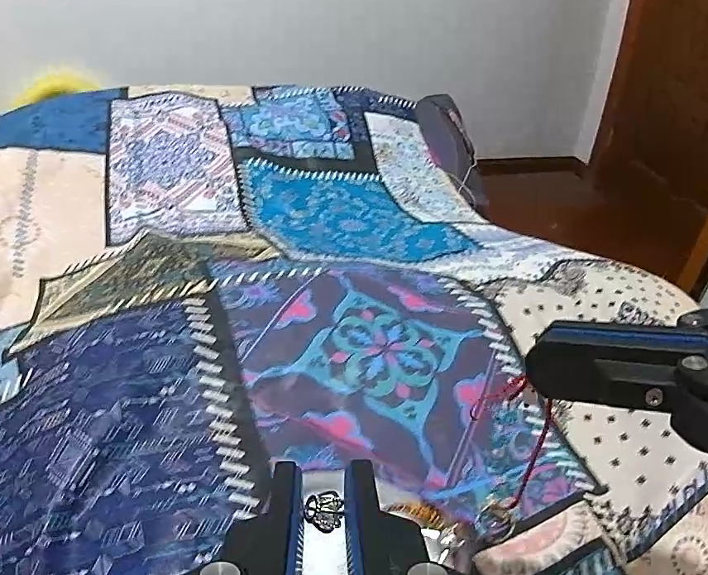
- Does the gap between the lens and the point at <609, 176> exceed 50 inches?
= yes
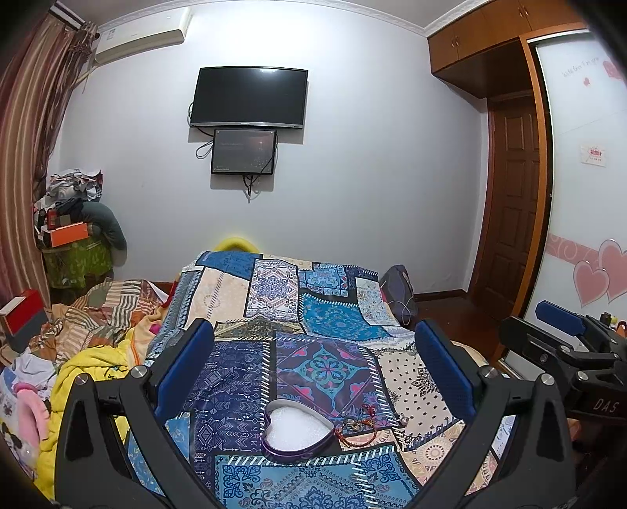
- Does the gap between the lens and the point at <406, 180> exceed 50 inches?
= yes
